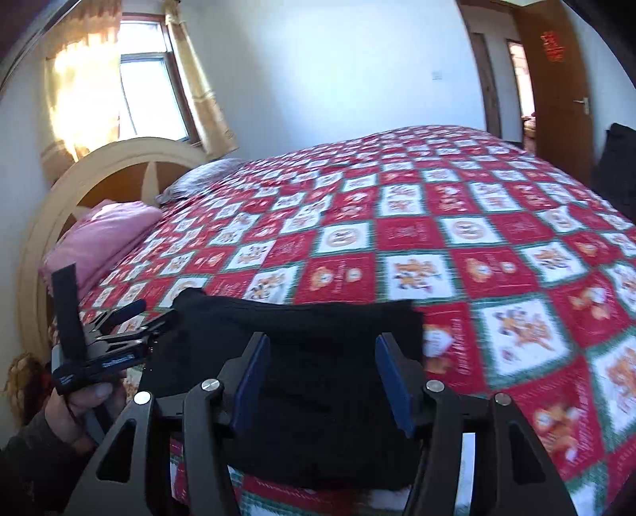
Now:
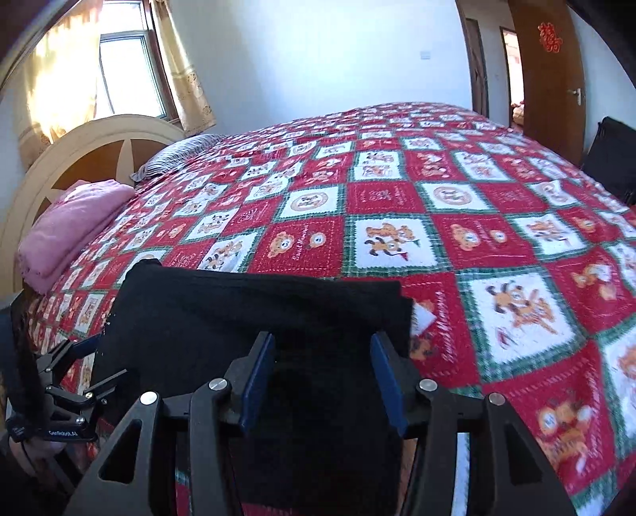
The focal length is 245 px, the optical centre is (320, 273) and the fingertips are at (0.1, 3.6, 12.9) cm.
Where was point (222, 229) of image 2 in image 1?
[262, 261]
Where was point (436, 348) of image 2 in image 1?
[451, 364]
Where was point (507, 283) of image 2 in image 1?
[512, 309]
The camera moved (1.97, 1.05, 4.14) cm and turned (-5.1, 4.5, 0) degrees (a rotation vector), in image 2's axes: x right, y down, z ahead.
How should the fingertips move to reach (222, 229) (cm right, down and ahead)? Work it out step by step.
Same point in image 1: (262, 261)
Lens distortion: too large to triangulate
Depth ≈ 33.4 cm
Right of the camera ≈ -14.3 cm
Down from the camera ≈ -6.4 cm
Offset = (right, down, depth) - fingertips = (-14.3, -6.4, 33.4) - (0.1, 3.6, 12.9) = (-14.4, -10.0, 20.5) cm
Is that point where the fingertips would close? no
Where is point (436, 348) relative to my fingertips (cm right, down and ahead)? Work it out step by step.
Same point in image 1: (451, 364)
Lens distortion: too large to triangulate
Depth ≈ 13.9 cm
Right of the camera ≈ 7.4 cm
Down from the camera ≈ 4.8 cm
Offset = (right, down, depth) - fingertips = (7.4, 4.8, 13.9) - (0.1, 3.6, 12.9) = (7.3, 1.2, 1.0) cm
Is that point where the fingertips would close? no
